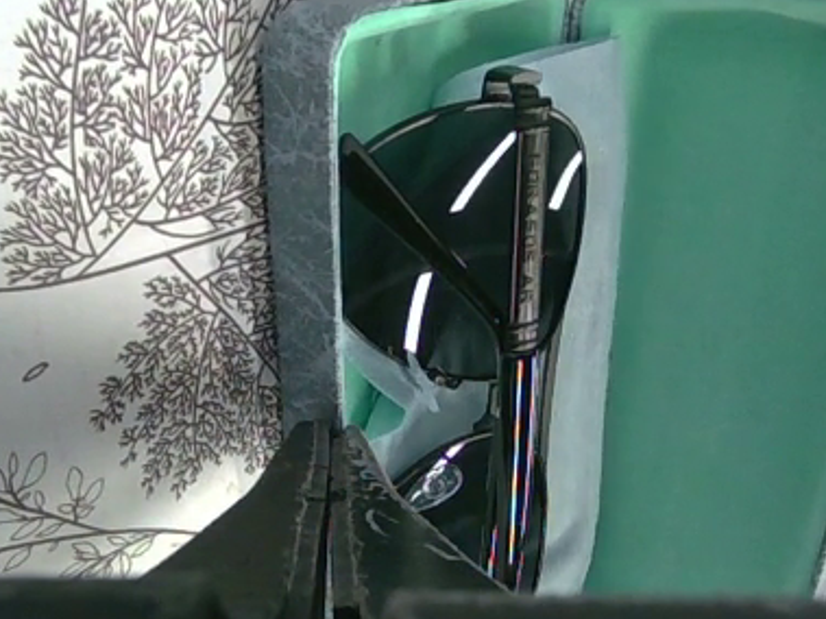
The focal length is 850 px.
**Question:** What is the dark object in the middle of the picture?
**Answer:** It is a pair of folded sunglasses.

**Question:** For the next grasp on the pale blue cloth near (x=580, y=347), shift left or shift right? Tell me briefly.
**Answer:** Should be right.

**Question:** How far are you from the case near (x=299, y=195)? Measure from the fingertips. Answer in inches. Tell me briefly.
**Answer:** About 1.7 inches straight-line.

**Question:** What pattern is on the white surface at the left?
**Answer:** It has dark line drawings of branches and leaves.

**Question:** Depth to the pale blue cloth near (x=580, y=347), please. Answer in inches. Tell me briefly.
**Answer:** 7.3 inches.

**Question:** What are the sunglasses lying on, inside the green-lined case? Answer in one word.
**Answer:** Cloth

